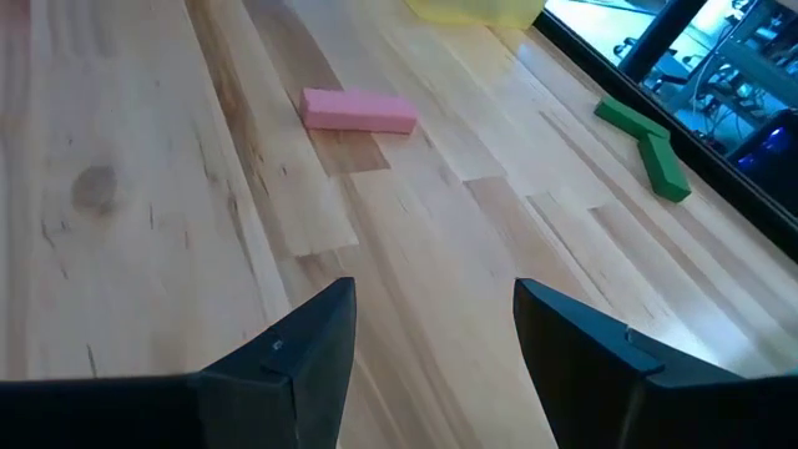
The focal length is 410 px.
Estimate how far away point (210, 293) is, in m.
0.17
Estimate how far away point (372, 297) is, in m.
0.20
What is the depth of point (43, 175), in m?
0.18
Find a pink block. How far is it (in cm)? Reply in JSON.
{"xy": [359, 110], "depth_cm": 26.1}
